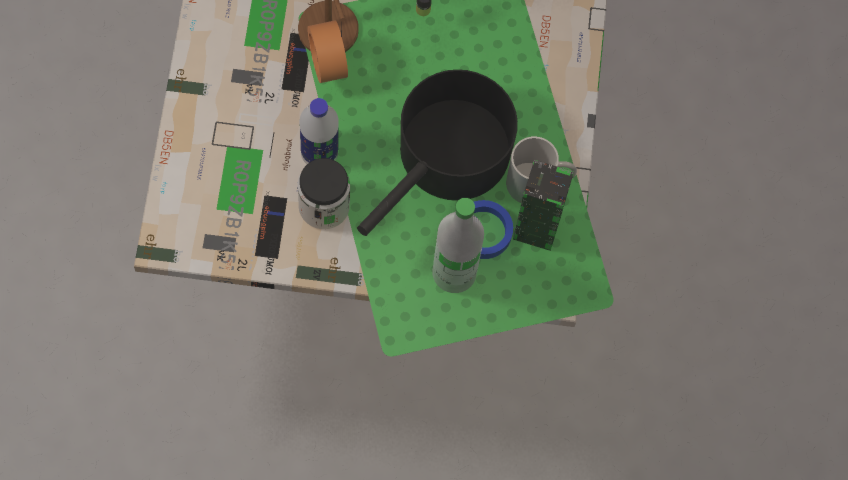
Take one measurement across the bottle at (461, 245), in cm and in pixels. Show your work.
Physical size: about 7.5 cm
Edge pixels: (436, 242), (481, 248)
Apparent size = sqrt((481 - 436)^2 + (248 - 242)^2) = 45 px
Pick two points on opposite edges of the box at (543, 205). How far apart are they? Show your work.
Physical size: about 6.9 cm
Edge pixels: (522, 199), (562, 211)
Apparent size = sqrt((562 - 522)^2 + (211 - 199)^2) = 42 px
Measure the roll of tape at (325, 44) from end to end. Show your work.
Physical size: about 9.9 cm
Edge pixels: (321, 23), (333, 79)
Apparent size = sqrt((333 - 321)^2 + (79 - 23)^2) = 57 px
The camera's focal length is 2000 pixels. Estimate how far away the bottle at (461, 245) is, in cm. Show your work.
Distance from the camera = focal length * physical size / apparent size = 2000 * 7.5 / 45 = 333.3 cm
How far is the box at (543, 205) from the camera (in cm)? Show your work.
Distance from the camera = focal length * physical size / apparent size = 2000 * 6.9 / 42 = 328.6 cm
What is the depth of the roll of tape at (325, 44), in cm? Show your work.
Distance from the camera = focal length * physical size / apparent size = 2000 * 9.9 / 57 = 347.4 cm
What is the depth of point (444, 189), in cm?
342.7
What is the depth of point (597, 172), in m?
4.208
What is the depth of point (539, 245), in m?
3.436
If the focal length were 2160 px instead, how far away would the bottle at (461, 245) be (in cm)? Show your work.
Distance from the camera = focal length * physical size / apparent size = 2160 * 7.5 / 45 = 360.0 cm
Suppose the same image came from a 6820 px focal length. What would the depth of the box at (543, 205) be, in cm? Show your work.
Distance from the camera = focal length * physical size / apparent size = 6820 * 6.9 / 42 = 1120.4 cm
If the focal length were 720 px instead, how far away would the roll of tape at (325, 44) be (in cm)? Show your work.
Distance from the camera = focal length * physical size / apparent size = 720 * 9.9 / 57 = 125.1 cm
